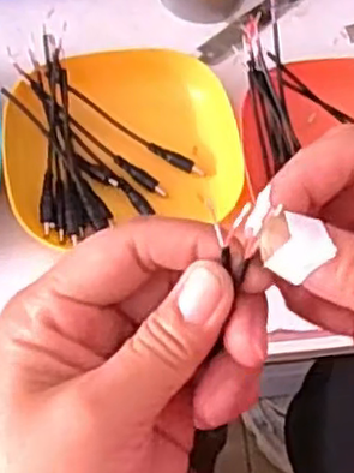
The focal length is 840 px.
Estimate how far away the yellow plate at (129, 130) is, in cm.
52.6
